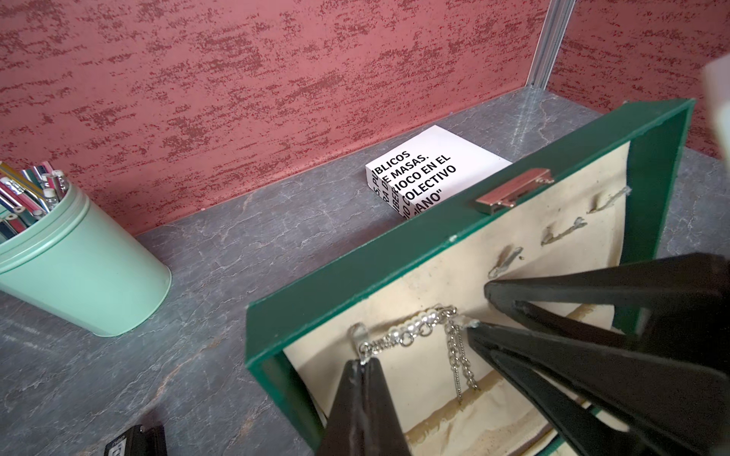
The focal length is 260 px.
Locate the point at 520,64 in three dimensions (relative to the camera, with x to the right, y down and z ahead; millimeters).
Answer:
(378, -362, 612)

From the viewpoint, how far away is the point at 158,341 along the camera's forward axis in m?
0.31

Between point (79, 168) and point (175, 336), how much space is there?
11.36 inches

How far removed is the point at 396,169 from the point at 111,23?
39.3 cm

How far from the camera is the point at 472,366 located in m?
0.16

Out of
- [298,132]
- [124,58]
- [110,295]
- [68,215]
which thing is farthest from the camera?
[298,132]

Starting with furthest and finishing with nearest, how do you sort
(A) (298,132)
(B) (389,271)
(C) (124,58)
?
(A) (298,132)
(C) (124,58)
(B) (389,271)

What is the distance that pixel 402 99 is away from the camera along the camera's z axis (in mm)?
536

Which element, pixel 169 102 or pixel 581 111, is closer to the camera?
pixel 169 102

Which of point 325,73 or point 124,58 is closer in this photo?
point 124,58

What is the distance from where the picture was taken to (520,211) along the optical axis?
0.13 meters

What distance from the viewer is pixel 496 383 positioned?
166 millimetres

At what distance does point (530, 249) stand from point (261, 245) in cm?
35.0

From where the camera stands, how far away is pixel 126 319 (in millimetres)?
315

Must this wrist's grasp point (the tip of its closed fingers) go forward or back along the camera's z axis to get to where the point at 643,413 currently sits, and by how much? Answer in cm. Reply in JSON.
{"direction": "back", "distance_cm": 2.5}

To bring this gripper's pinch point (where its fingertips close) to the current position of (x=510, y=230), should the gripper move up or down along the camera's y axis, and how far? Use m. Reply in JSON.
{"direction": "up", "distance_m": 0.048}

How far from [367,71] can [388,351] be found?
1.543 feet

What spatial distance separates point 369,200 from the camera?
1.390 ft

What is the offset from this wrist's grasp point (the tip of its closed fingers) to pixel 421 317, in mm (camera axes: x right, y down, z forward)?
(29, -8, 33)

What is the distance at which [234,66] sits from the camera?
1.253 ft

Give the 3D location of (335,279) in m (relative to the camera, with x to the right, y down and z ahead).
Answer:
(-0.010, 0.019, 0.099)

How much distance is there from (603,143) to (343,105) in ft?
1.43

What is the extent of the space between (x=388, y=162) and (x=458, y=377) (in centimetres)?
31.4

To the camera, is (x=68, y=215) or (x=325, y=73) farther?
(x=325, y=73)

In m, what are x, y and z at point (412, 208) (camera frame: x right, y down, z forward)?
(0.069, -0.024, 0.356)

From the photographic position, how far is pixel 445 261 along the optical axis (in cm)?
12.3

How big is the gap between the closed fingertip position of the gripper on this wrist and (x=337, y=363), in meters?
0.02
